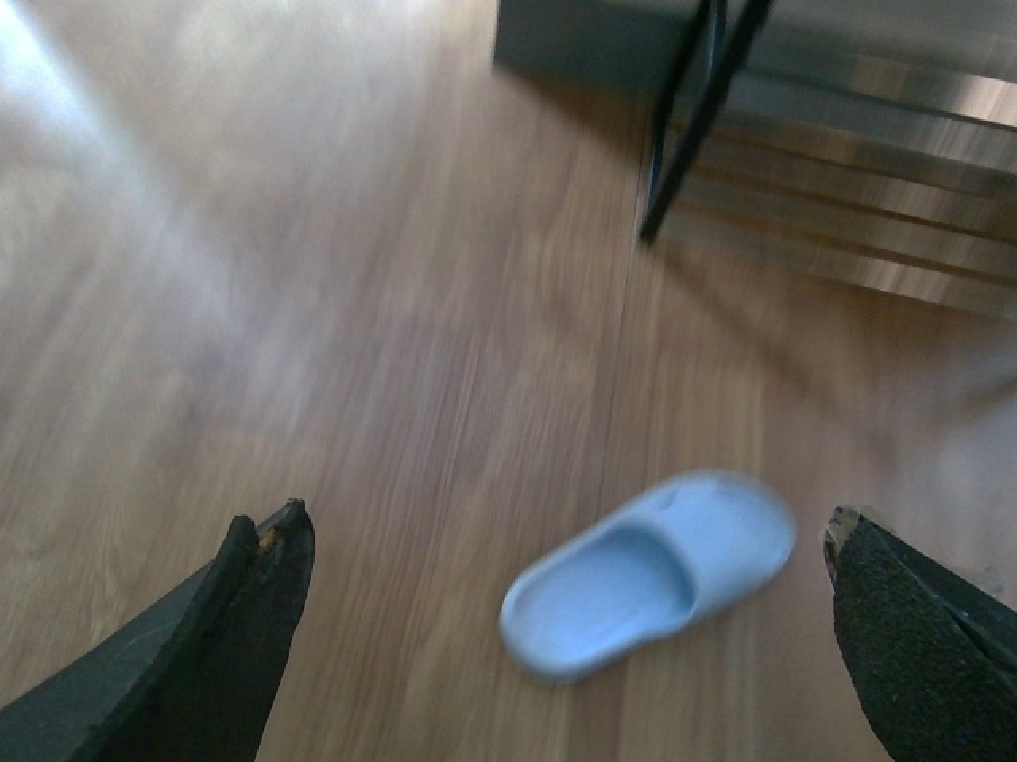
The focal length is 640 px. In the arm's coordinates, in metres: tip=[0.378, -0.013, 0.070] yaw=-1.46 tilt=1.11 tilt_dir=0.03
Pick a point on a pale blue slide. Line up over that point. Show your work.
Pale blue slide: at (687, 548)
Where the gripper would land: (419, 741)
Error right in the picture: about 0.200 m
Error up in the picture: about 0.137 m
Picture right, in the arm's axes = (cos(yaw), sin(yaw)) = (cos(-1.46), sin(-1.46)) = (0.111, -0.994)
Picture up, in the arm's axes = (-sin(yaw), cos(yaw)) = (0.994, 0.111)
Move = error right * picture right + error up * picture up = 0.200 * (0.111, -0.994) + 0.137 * (0.994, 0.111) = (0.158, -0.184) m
New position = tip + move = (0.378, -0.013) + (0.158, -0.184) = (0.536, -0.197) m
Length of the move = sqrt(0.158^2 + (-0.184)^2) = 0.243 m
Lined up before moving (within 0.02 m)? 0.243 >= 0.02, so no
